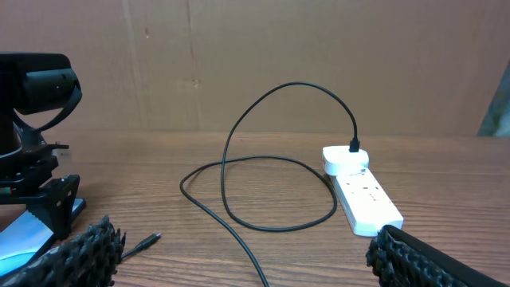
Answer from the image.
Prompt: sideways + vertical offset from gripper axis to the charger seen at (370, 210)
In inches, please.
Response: To line the gripper up with the charger seen at (370, 210) in its own frame, it should move 6.1 inches to the right and 5.9 inches down.

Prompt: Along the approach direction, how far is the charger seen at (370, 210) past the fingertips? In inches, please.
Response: The forward distance from the fingertips along the approach axis to the charger seen at (370, 210) is 7.9 inches.

